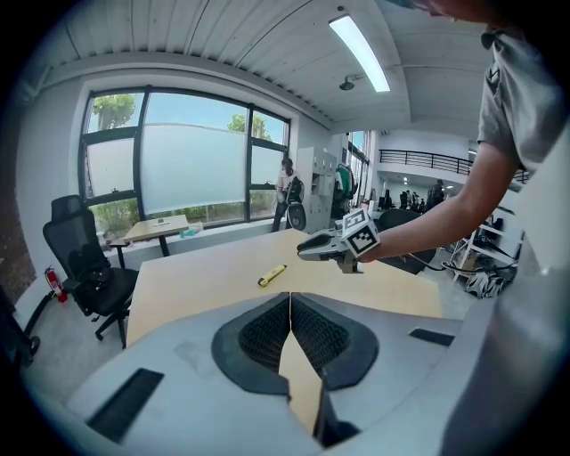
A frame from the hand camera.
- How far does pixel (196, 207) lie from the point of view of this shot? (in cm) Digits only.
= 186.9
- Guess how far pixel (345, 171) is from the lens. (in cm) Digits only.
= 347.9
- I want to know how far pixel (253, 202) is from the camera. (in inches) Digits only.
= 99.7
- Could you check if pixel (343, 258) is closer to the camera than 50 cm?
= yes
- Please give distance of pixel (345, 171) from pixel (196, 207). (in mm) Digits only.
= 3673
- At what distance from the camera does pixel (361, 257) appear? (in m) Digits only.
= 0.296
